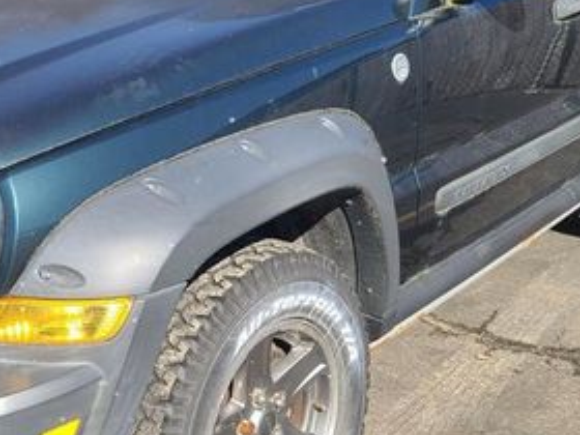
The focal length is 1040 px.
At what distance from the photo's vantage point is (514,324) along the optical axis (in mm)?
4232

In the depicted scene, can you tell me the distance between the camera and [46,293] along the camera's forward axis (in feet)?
6.66

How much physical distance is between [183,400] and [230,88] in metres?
0.73

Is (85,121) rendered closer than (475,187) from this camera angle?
Yes

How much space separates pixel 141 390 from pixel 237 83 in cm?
75

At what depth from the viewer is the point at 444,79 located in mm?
3072

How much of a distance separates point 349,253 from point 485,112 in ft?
2.38

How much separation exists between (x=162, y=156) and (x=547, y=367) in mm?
2103

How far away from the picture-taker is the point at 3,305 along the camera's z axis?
6.70 feet

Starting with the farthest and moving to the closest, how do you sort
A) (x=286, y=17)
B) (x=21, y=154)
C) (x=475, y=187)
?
(x=475, y=187), (x=286, y=17), (x=21, y=154)

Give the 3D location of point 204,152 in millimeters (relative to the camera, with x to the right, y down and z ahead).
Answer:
(-191, -144, 2301)

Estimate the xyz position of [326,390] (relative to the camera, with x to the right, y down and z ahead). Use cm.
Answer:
(9, 45, 275)

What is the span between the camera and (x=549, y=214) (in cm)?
388

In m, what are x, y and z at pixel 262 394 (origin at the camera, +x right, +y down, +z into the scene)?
(-0.07, 0.43, 2.55)

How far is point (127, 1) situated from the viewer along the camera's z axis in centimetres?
289

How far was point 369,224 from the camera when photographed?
2.83 m

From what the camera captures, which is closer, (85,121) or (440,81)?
(85,121)

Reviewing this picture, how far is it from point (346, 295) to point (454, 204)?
0.66 metres

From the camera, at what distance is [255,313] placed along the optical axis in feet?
7.76

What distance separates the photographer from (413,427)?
339 cm

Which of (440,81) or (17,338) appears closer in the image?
(17,338)

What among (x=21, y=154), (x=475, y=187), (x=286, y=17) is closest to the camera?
(x=21, y=154)

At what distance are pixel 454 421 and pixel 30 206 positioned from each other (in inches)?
73.9
